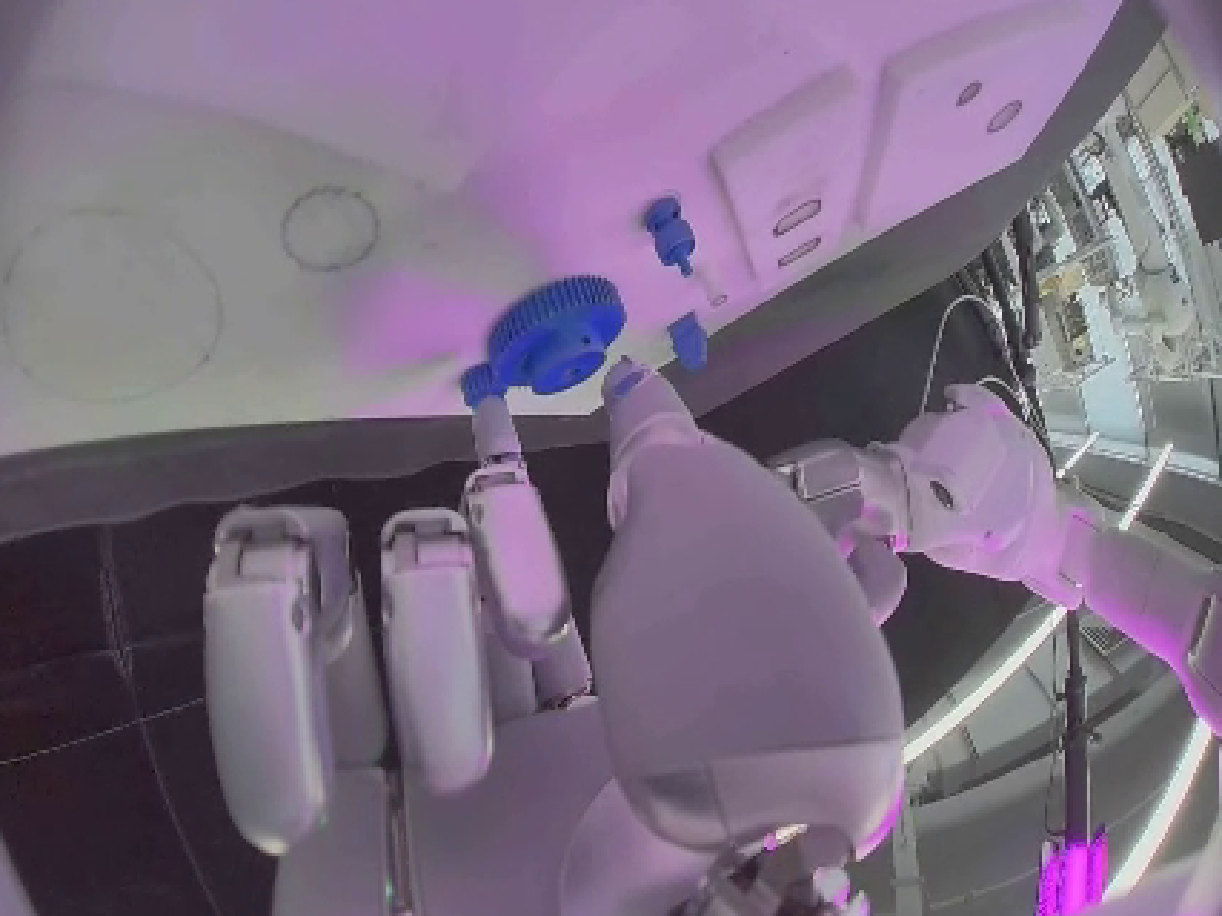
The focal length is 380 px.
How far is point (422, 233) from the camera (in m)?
0.086
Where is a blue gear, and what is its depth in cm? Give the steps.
Position in the image: (556, 336)
Opposite edges: (493, 369), (621, 305)
Size in pixels = sqrt((621 - 493)^2 + (369 - 305)^2) = 143 px
Actual size: about 5.6 cm
Distance = focal length * actual size / size in pixels = 380 * 5.6 / 143 = 14.9 cm
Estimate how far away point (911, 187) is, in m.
0.141
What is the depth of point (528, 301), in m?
0.135
